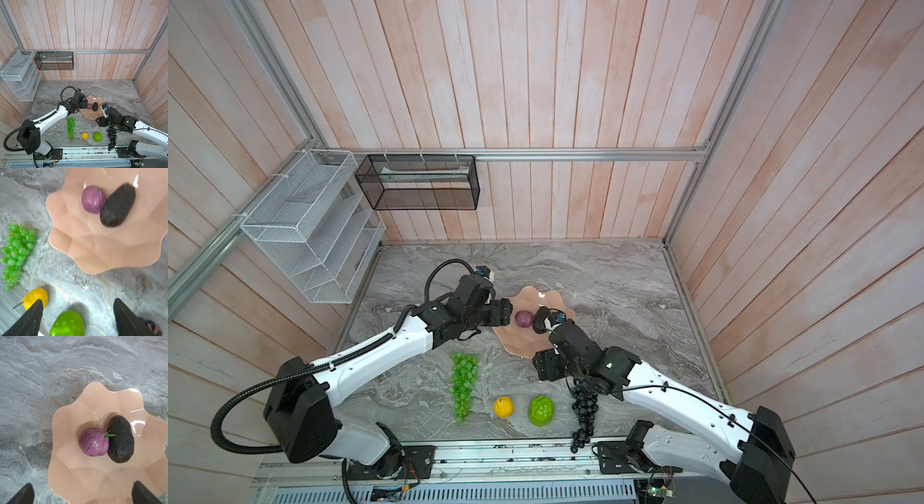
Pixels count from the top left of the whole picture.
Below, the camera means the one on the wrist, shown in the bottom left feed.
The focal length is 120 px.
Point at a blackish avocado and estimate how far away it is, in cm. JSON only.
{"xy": [120, 440], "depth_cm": 22.9}
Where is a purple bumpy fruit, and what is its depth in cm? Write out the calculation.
Location: (93, 442)
Endpoints: (79, 444), (108, 439)
Span in pixels = sqrt((108 - 79)^2 + (444 - 439)^2) = 29 px
Physical span ≈ 5.6 cm
Depth = focal length * physical span / span in pixels = 120 * 5.6 / 29 = 23.2 cm
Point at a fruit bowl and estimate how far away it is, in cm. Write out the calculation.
Location: (77, 472)
Endpoints: (62, 498), (152, 416)
Span in pixels = sqrt((152 - 62)^2 + (498 - 416)^2) = 122 px
Physical span ≈ 23.6 cm
Depth = focal length * physical span / span in pixels = 120 * 23.6 / 122 = 23.2 cm
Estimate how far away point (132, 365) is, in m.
0.36
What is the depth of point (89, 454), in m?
0.22
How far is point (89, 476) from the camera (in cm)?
23.8
